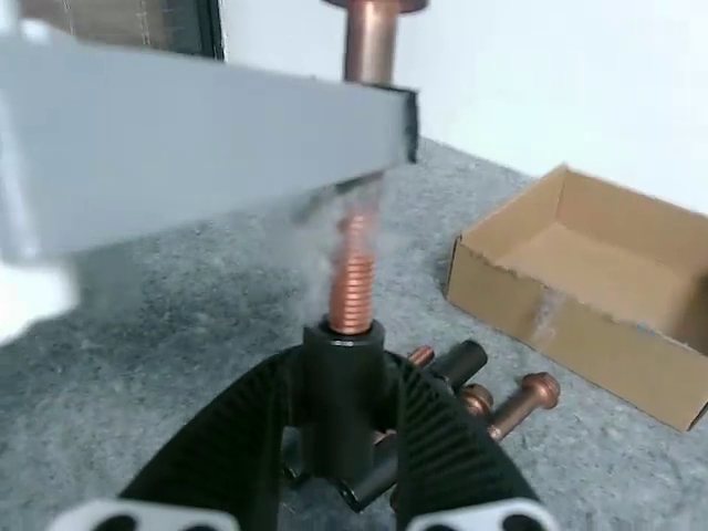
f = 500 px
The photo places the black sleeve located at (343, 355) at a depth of 10.7 centimeters.
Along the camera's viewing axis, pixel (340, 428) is 11.2 centimeters out.
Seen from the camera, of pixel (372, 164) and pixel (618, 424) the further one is pixel (618, 424).
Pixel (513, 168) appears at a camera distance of 50.5 centimeters.
